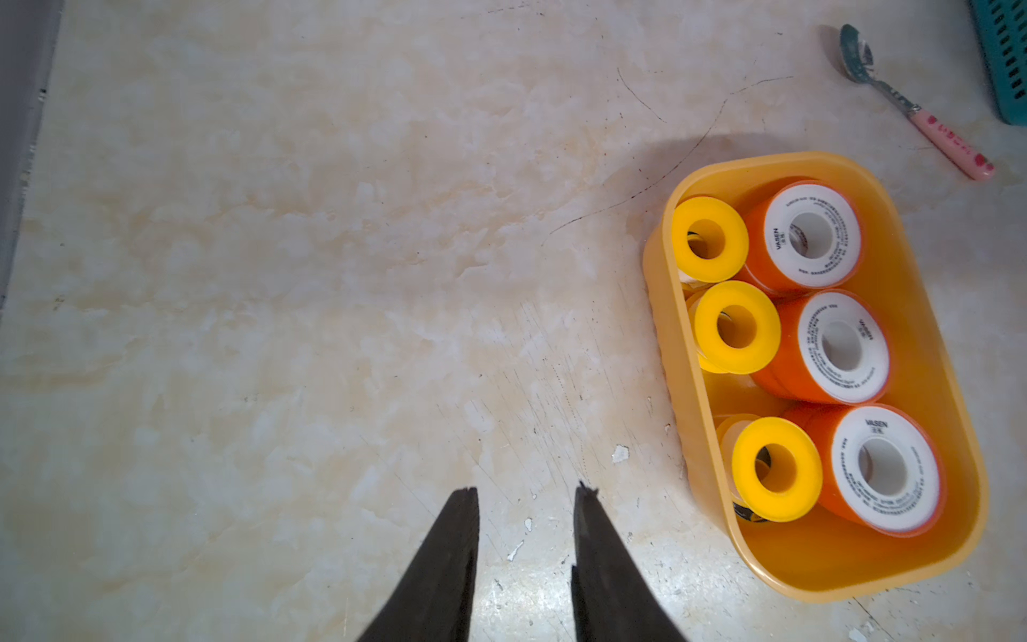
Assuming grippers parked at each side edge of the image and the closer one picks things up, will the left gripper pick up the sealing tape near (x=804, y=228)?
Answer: no
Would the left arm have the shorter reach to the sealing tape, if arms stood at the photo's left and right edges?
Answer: no
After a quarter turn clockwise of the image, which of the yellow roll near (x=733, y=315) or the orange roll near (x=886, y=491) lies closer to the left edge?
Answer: the orange roll
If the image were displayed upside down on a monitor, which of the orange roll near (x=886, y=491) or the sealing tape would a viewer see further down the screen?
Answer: the sealing tape
